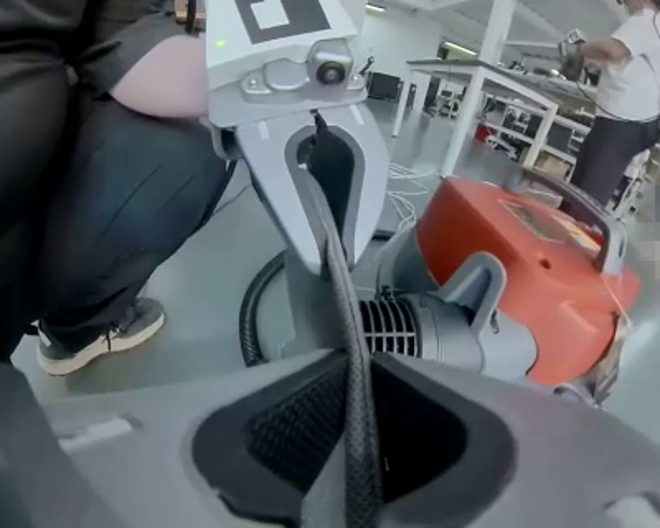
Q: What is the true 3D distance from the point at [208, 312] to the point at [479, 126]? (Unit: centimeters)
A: About 422.3 centimeters.
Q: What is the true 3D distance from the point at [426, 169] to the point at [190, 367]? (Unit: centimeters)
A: About 169.7 centimeters.
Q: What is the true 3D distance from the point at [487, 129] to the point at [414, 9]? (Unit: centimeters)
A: About 375.4 centimeters.
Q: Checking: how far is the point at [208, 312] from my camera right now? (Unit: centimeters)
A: About 58.3 centimeters.
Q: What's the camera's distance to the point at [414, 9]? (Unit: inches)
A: About 142.3 inches.
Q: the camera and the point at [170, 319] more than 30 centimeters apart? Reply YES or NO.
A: YES.
